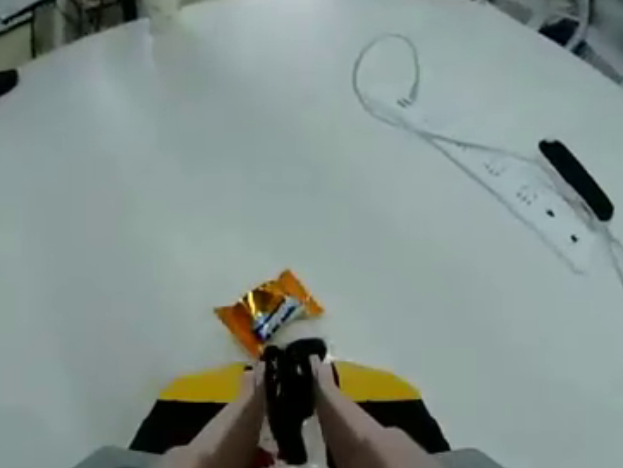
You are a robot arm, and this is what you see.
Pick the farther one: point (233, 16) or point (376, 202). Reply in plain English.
For point (233, 16) versus point (376, 202), the deeper object is point (233, 16).
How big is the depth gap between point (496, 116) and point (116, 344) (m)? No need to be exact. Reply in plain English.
Point (496, 116) sits deeper in the scene than point (116, 344), by 0.18 m.
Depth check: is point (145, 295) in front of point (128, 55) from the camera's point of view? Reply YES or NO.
YES
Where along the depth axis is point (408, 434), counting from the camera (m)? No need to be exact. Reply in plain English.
From where the picture was taken, point (408, 434) is about 0.07 m away.
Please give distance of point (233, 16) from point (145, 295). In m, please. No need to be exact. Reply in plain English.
The distance from point (233, 16) to point (145, 295) is 0.51 m.
